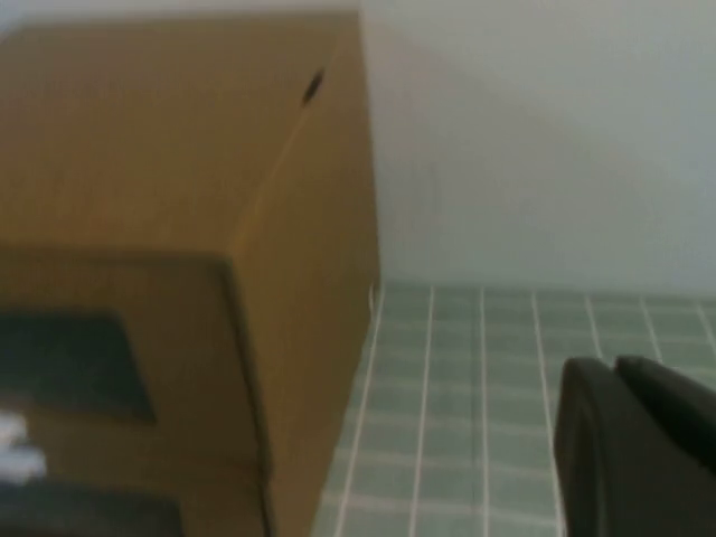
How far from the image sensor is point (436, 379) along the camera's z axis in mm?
564

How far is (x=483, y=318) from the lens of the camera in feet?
2.051

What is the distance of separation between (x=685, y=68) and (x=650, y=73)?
0.024 meters

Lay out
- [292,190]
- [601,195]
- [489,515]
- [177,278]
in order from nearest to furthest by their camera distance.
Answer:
[177,278] < [292,190] < [489,515] < [601,195]

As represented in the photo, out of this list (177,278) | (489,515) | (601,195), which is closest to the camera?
(177,278)

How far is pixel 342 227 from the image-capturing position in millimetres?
489

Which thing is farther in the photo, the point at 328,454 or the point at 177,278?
the point at 328,454

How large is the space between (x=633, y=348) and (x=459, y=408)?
169 mm

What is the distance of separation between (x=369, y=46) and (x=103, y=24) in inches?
9.14

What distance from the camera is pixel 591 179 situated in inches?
22.61

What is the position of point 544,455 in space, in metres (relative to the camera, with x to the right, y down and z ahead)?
(0.142, 0.131, 0.496)

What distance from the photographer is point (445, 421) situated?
1.731 feet

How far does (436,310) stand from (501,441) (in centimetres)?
16.2

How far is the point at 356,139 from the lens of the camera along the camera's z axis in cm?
51.8

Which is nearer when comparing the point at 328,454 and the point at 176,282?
the point at 176,282

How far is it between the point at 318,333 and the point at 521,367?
219 mm

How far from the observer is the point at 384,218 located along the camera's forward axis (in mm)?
631

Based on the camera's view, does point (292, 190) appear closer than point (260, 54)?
Yes

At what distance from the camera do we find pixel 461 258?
646mm

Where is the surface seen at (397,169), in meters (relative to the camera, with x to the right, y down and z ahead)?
(0.043, -0.095, 0.598)

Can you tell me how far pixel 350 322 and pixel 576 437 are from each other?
16.98 inches

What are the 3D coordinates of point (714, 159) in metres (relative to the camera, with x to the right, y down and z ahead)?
(0.292, -0.094, 0.546)

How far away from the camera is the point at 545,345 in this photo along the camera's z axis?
0.591 metres
